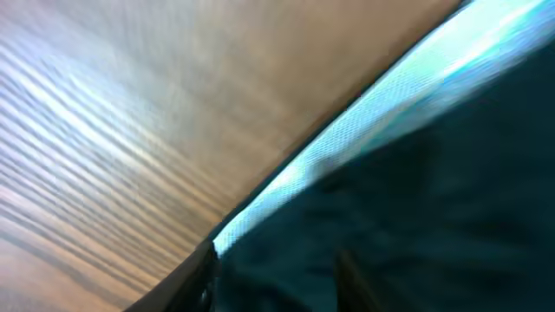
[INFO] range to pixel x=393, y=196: 14 centimetres.
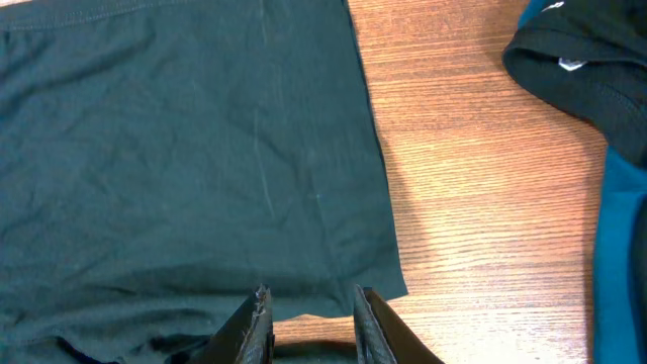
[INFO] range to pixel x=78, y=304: 24 centimetres.
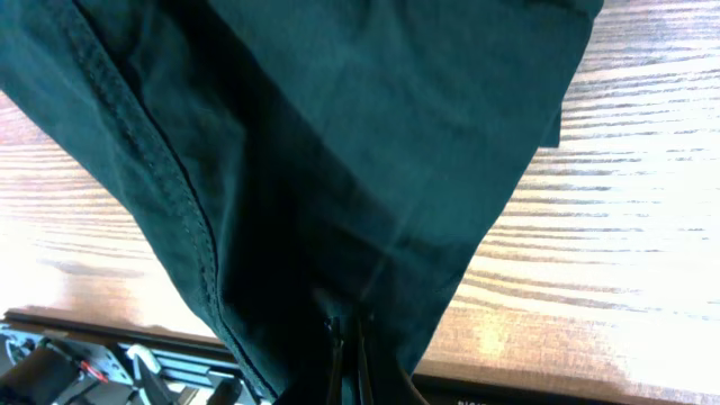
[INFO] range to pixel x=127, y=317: 41 centimetres.
